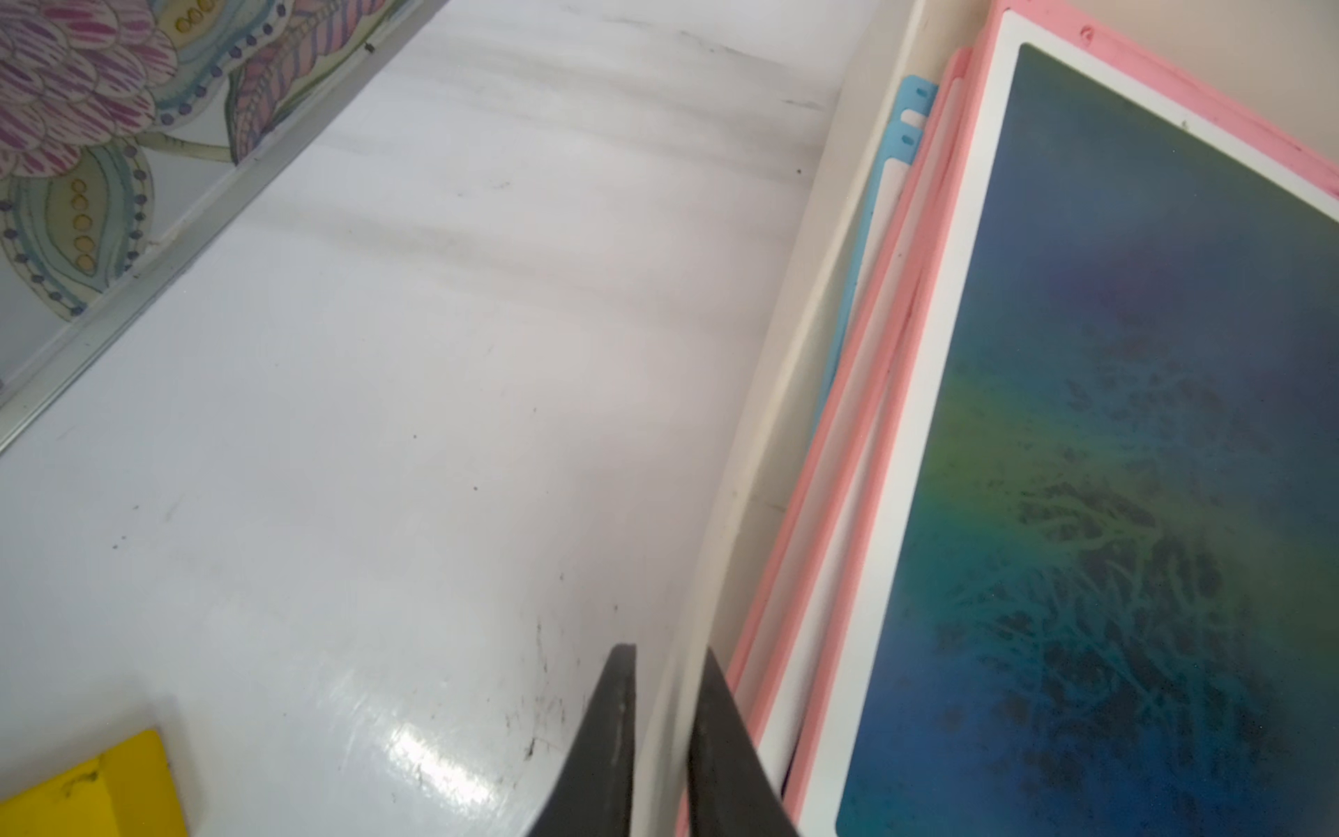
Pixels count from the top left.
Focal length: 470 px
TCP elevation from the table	5.1 centimeters
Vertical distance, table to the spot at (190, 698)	0.0 centimeters
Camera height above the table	15.2 centimeters
